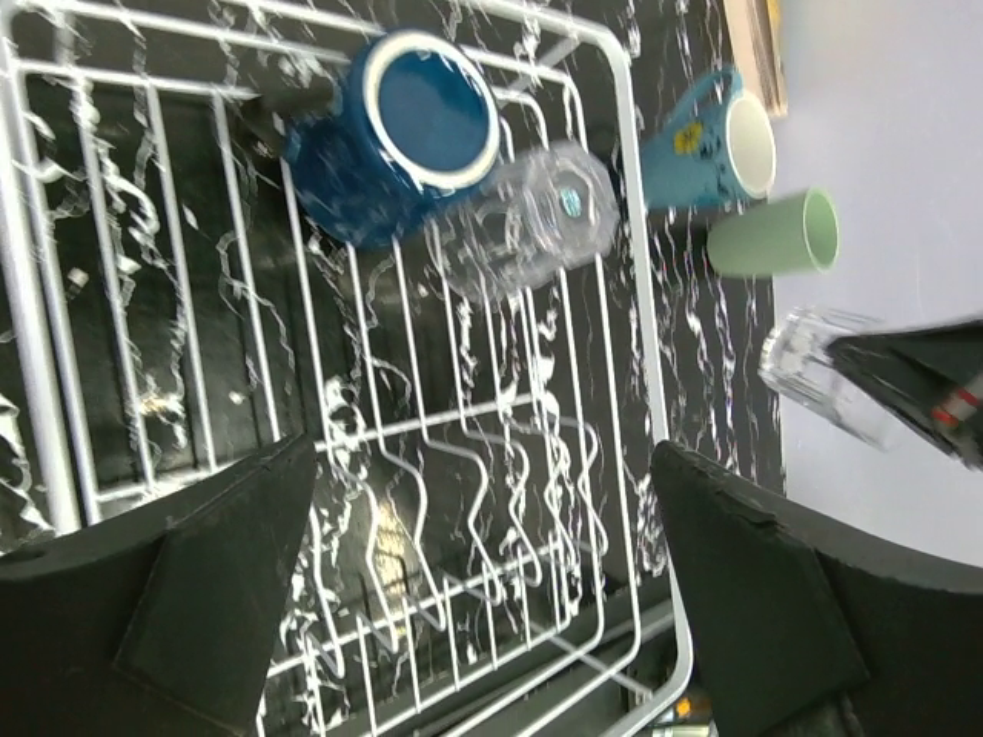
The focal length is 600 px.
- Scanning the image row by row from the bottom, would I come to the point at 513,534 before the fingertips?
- Yes.
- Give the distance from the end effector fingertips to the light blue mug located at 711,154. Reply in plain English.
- Something like 401mm.
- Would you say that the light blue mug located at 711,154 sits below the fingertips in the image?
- No.
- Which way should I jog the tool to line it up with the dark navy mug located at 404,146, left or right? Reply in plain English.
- Easy: left.
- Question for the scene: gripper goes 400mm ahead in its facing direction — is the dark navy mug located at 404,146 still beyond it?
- no
